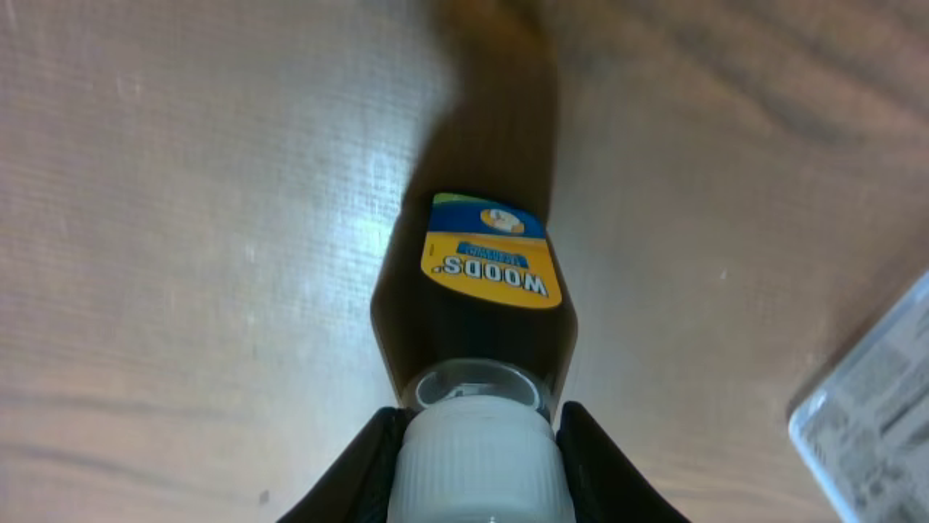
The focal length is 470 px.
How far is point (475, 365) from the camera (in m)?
0.090
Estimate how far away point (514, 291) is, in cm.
11.0
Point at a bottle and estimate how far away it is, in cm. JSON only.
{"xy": [486, 284], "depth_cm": 11.0}
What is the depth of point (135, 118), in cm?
14.9
